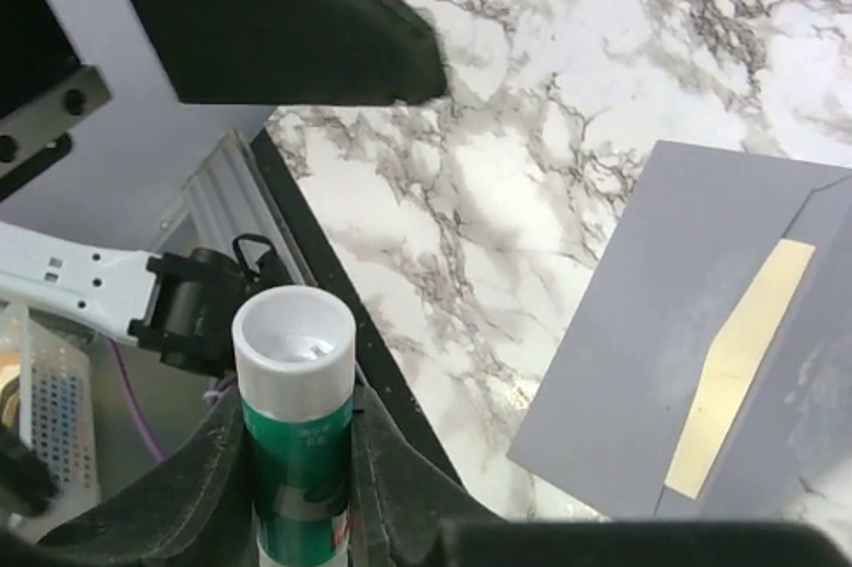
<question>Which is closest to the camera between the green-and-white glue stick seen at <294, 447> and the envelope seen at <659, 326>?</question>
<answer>The green-and-white glue stick</answer>
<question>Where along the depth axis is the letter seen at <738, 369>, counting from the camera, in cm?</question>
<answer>35.7 centimetres</answer>
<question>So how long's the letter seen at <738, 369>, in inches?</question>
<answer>5.8 inches</answer>
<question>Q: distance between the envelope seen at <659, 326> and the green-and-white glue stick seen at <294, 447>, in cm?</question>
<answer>33.7 centimetres</answer>
